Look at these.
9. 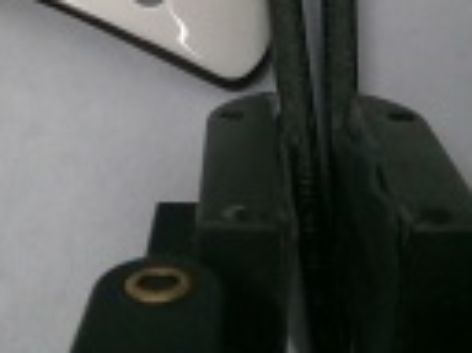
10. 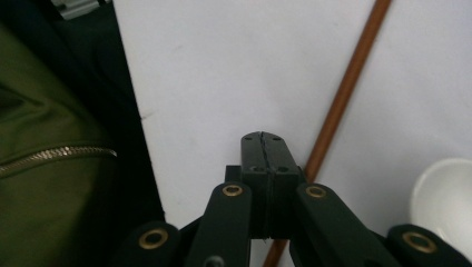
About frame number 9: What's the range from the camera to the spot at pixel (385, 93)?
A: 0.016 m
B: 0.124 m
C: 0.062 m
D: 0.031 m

B

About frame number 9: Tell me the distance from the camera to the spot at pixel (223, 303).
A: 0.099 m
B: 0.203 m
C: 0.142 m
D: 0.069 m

D

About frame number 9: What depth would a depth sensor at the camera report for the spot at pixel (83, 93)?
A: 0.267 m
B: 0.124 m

B

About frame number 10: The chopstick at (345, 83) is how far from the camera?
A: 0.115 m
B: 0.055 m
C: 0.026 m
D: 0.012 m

A

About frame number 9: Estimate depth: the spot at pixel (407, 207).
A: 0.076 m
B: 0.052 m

A

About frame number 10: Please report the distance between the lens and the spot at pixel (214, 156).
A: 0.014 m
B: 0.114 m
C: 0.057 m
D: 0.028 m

B

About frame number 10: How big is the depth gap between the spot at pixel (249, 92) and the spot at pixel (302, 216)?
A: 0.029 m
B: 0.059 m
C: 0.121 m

B

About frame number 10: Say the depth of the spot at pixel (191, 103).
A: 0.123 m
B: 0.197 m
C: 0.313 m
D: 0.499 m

A

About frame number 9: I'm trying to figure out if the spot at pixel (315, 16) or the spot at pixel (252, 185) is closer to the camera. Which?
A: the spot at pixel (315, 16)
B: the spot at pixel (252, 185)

B

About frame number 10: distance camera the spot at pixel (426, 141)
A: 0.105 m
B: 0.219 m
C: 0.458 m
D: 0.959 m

A

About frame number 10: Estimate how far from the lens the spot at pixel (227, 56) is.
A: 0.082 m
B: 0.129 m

B

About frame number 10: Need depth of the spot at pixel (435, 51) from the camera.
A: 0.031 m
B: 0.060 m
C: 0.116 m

C

